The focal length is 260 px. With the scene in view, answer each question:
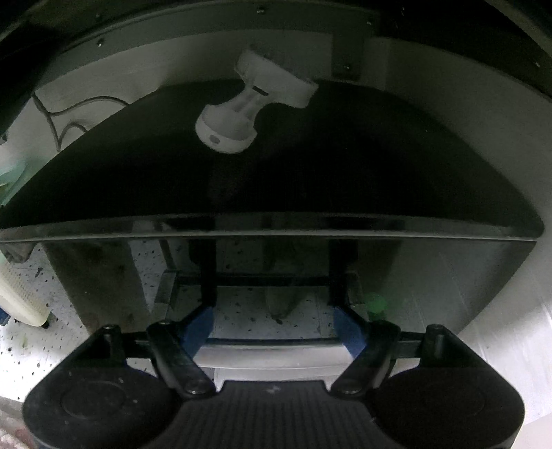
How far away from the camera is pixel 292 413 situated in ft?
0.157

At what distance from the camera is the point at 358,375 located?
6.1cm

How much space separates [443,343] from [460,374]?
0.083 feet

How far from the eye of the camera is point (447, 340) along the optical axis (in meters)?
0.075

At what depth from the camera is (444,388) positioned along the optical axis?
0.159 feet

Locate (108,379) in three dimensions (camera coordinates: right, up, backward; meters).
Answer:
(-0.044, -0.034, -0.050)

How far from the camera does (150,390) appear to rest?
50 mm

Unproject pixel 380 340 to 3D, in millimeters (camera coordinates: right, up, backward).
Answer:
(35, -31, -80)

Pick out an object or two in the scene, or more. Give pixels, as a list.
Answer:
- white fitting (251, 107)
- bar (276, 349)

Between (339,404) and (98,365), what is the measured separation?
0.215 ft

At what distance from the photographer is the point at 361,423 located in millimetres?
43

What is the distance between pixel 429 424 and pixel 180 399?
0.059m

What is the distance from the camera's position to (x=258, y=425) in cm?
4.4

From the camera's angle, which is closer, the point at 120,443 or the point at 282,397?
the point at 120,443

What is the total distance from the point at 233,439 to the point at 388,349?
0.057 metres

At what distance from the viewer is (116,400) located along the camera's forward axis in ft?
0.143
